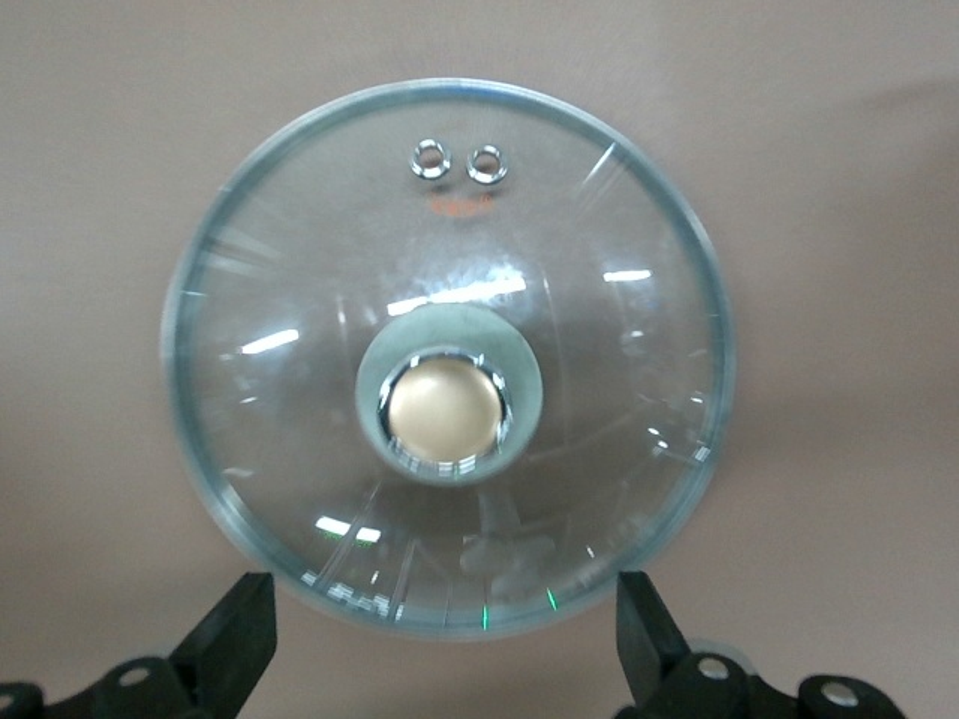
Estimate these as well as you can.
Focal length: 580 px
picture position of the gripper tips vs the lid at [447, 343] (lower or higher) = lower
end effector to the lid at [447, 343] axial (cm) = 4.1
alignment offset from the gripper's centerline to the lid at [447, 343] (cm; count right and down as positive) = (-0.2, -6.7)
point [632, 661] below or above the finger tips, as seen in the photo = below
